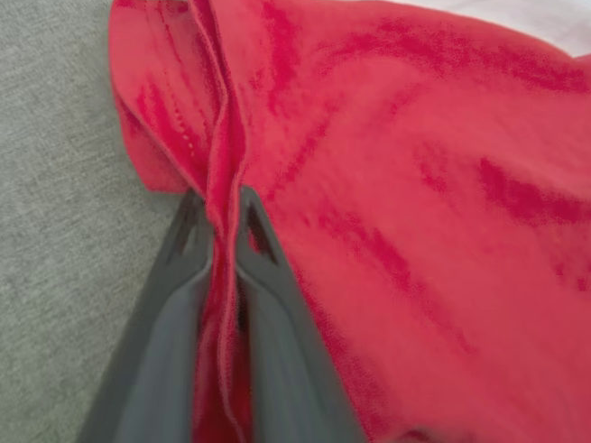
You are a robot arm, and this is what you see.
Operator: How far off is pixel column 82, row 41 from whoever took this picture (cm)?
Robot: 13.8 cm
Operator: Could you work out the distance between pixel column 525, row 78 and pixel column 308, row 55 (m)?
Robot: 0.089 m
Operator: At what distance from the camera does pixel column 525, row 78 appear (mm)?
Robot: 189 mm
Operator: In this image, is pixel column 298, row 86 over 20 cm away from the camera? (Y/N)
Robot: N
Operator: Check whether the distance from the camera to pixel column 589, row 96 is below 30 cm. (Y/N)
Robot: Y
